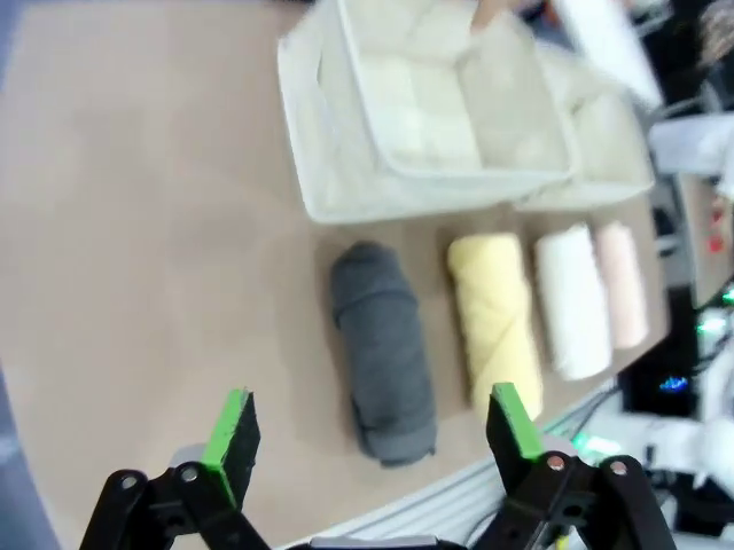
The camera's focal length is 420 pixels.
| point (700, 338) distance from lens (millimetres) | 1382 |
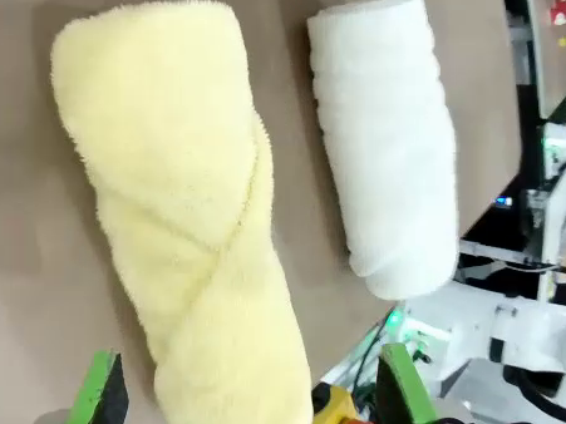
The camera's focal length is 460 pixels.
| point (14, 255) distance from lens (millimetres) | 179 |
